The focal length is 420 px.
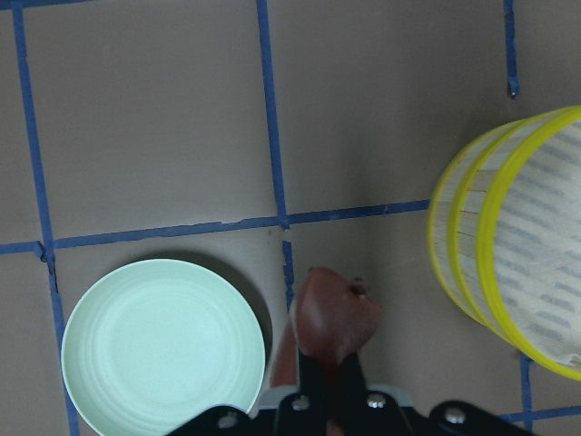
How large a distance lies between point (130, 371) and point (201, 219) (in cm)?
18.1

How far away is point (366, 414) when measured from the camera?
0.110 metres

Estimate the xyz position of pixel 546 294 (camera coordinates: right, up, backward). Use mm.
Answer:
(216, -64, -357)

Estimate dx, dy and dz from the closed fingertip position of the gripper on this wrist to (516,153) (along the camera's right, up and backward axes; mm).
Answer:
(153, 107, -151)

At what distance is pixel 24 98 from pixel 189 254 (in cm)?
23.5

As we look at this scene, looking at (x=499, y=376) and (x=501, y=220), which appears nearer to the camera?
(x=501, y=220)

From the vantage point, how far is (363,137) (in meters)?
0.438

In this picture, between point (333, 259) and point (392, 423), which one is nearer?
point (392, 423)

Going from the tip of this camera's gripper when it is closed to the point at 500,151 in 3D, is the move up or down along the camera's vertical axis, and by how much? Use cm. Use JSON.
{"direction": "up", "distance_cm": 11.3}

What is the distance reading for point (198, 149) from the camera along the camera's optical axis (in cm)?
43.9

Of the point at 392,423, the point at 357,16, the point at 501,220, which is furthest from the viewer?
the point at 357,16

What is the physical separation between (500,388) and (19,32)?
0.632 metres

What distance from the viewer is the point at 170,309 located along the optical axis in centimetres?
44.7

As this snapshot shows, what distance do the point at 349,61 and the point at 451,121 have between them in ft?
0.400

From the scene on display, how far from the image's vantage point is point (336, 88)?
1.425ft

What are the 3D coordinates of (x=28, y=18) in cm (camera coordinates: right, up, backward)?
(-27.1, 20.6, -42.9)

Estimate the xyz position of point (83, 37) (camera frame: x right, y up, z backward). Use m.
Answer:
(-0.214, 0.187, -0.431)

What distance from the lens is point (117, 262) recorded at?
446 mm

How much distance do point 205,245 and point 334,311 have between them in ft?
1.012

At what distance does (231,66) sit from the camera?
433 millimetres

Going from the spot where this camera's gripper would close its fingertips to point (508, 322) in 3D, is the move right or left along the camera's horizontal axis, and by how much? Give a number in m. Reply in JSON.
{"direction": "right", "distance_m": 0.151}

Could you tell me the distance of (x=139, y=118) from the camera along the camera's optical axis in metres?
0.437

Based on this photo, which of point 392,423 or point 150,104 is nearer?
point 392,423

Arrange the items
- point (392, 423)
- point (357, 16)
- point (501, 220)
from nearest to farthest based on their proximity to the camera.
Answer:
point (392, 423) < point (501, 220) < point (357, 16)

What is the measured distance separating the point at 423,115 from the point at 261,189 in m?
0.184

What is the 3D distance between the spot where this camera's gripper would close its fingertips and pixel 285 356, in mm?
16

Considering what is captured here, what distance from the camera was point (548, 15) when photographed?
42.9 cm
